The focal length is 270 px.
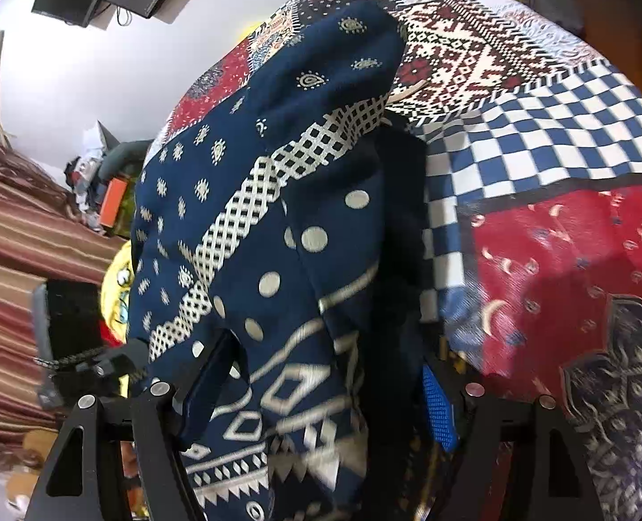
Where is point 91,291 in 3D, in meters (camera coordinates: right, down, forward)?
(-0.221, 0.029, 0.194)

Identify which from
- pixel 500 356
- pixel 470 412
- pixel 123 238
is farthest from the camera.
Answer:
pixel 123 238

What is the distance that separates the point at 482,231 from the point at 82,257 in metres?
1.951

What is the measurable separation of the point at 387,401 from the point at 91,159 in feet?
5.841

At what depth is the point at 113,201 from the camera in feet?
3.664

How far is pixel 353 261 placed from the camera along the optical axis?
8.5 cm

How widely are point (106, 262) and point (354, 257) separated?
1.877 metres

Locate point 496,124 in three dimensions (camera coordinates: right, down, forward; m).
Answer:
(0.091, -0.070, 0.107)

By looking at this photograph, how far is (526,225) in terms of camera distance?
8.6 cm

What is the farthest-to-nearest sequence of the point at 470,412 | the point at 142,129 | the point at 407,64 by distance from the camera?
1. the point at 142,129
2. the point at 407,64
3. the point at 470,412

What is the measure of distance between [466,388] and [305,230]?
0.072 meters

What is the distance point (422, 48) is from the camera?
0.634 feet

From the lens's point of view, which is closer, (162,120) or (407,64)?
(407,64)

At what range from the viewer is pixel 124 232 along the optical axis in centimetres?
136.1

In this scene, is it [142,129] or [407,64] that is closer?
[407,64]

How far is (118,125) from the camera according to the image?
1121mm

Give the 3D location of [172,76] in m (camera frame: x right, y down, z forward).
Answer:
(-0.704, -0.896, 0.950)

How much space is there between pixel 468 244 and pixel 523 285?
29 millimetres

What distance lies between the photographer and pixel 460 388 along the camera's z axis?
0.070 m

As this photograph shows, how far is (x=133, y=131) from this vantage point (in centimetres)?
119.1

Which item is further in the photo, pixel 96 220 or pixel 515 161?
pixel 96 220

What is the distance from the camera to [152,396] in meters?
0.063

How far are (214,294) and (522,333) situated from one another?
11.9cm
